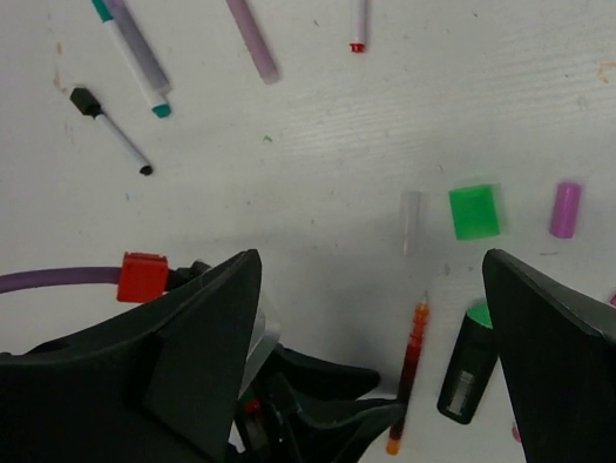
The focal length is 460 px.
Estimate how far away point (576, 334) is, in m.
0.08
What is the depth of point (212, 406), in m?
0.10
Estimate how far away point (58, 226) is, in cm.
44.6
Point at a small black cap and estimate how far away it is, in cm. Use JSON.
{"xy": [82, 99], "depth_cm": 39.3}
